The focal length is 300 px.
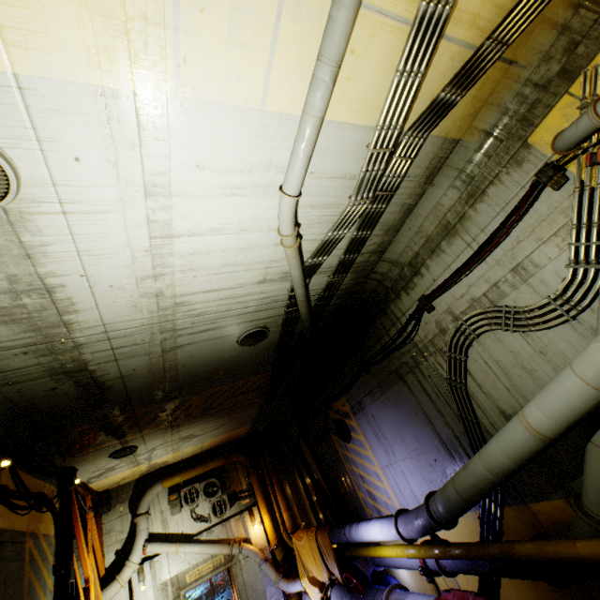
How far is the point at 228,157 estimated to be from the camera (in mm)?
3555

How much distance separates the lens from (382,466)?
8766 mm

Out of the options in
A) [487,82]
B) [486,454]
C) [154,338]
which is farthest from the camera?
[154,338]

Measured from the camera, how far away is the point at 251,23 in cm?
267

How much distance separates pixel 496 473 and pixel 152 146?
20.6ft

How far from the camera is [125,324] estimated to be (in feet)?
16.8

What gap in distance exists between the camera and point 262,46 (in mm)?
2834

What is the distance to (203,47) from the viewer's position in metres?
2.67

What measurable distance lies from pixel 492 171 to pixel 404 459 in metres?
7.02

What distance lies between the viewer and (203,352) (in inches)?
274

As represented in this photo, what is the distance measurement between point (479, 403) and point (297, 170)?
5.47 m

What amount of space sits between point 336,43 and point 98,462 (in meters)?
12.6

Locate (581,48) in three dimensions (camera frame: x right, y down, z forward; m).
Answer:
(3.61, -3.22, 3.84)

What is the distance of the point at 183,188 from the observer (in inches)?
143

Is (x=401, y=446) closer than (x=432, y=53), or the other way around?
(x=432, y=53)

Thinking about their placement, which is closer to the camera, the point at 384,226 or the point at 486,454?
the point at 486,454

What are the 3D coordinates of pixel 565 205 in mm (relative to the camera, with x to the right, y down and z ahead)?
(3744, -1327, 4227)

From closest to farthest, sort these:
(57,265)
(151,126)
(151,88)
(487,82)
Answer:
(151,88), (151,126), (57,265), (487,82)

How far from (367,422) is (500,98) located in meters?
8.20

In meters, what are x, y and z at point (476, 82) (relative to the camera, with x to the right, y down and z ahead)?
(2.37, -2.92, 4.03)

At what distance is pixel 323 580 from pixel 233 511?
5.02m

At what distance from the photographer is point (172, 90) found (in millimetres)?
2818

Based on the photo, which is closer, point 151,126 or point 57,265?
point 151,126
